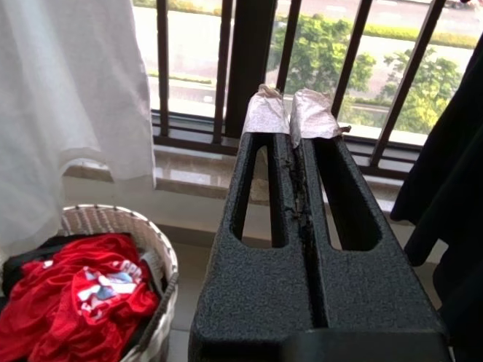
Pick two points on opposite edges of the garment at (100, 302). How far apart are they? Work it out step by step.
Real span ≈ 25.7 cm
Opposite edges: (8, 302), (157, 302)
Span in pixels = 157 − 8 = 149 px
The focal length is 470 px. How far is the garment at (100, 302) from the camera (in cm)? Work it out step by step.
Depth = focal length × real span / span in pixels = 470 × 25.7 / 149 = 81.1 cm
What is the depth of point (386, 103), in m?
1.036
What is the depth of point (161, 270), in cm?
94.2
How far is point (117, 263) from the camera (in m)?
0.899
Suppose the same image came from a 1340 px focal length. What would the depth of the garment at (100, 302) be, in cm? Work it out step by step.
Depth = focal length × real span / span in pixels = 1340 × 25.7 / 149 = 231.1 cm
